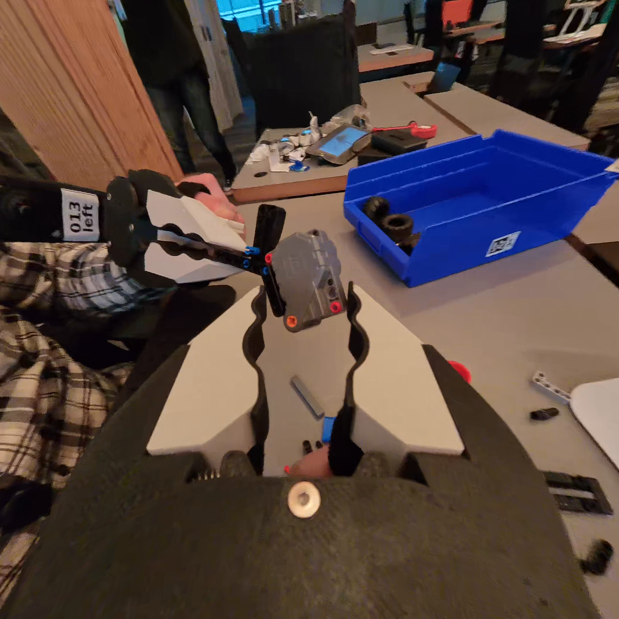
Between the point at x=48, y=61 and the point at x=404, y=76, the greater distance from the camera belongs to the point at x=404, y=76.
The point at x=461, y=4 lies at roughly 420 centimeters from the camera.
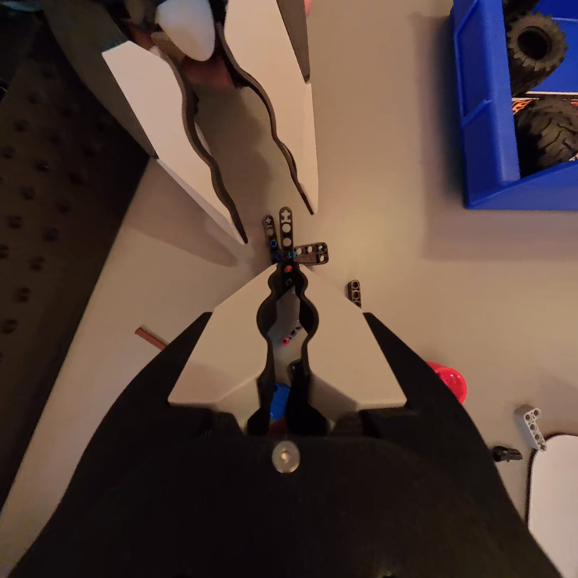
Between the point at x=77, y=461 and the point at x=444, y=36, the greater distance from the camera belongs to the point at x=444, y=36.
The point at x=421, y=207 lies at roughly 21 centimeters from the camera.
